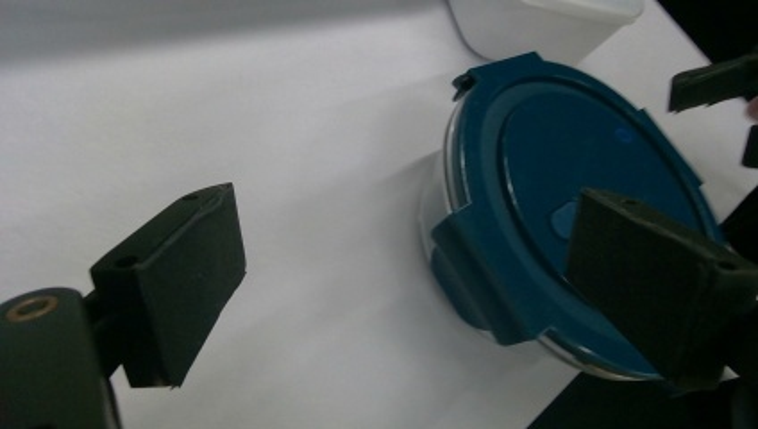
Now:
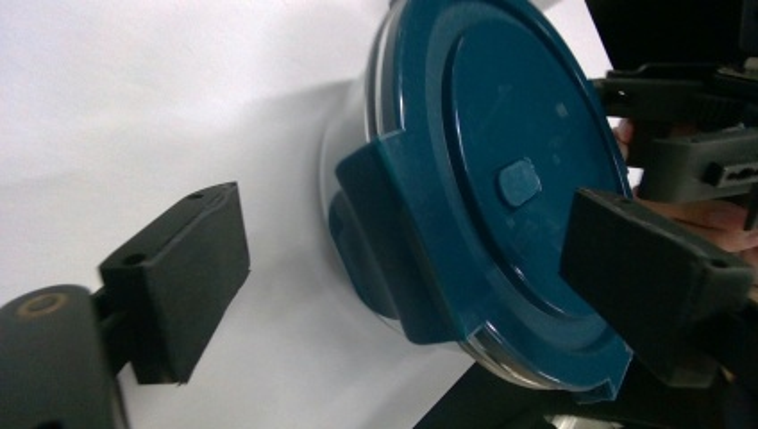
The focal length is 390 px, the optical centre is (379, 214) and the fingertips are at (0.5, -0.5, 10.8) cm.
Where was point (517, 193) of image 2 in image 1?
[568, 228]
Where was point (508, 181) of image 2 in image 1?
[559, 220]
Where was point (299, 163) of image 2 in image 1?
[404, 224]
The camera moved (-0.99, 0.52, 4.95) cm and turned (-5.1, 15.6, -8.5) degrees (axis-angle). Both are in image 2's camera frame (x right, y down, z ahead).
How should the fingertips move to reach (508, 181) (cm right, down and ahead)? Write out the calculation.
In image 1: (559, 220)
Lens distortion: small
Corrected for the turn = (559, 220) rotated by (5.1, -15.6, 8.5) degrees = (442, 203)
Disparity in x = 442 - 508 = -66 px
Pixels from centre = 442 - 379 = 63 px
Depth = (focal length × move right - pixels from centre × move ahead) / disparity = (390 × (-0.99) - 63 × 4.95) / (-66) = (-386.1 - 311.85) / (-66) = -697.95 / (-66) = 10.6 cm
Right of the camera = (x - centre x) × depth / focal length = (508 - 379) × 10.6 / 390 = 3.5 cm
Down from the camera = (y - centre y) × depth / focal length = (181 - 214) × 10.6 / 390 = -0.9 cm
From the fingertips = (right, down, depth) - fingertips = (3.5, -0.9, 10.6) - (0.5, -0.5, 10.8) = (3.0, -0.4, -0.2) cm
Between the fingers? maybe
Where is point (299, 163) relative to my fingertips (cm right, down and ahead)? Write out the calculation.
In image 1: (404, 224)
Lens distortion: small
Corrected for the turn = (404, 224) rotated by (5.1, -15.6, 8.5) degrees = (298, 185)
Disparity in y = 185 - 163 = 22 px
Pixels from centre = 185 - 214 = -29 px
Depth = (focal length × move down - pixels from centre × move ahead) / disparity = (390 × 0.52 - (-29) × 4.95) / 22 = (202.8 - (-143.55)) / 22 = 346.35 / 22 = 15.7 cm
Right of the camera = (x - centre x) × depth / focal length = (299 - 379) × 15.7 / 390 = -3.2 cm
Down from the camera = (y - centre y) × depth / focal length = (163 - 214) × 15.7 / 390 = -2.1 cm
From the fingertips = (right, down, depth) - fingertips = (-3.2, -2.1, 15.7) - (0.5, -0.5, 10.8) = (-3.7, -1.6, 4.9) cm
Between the fingers? no
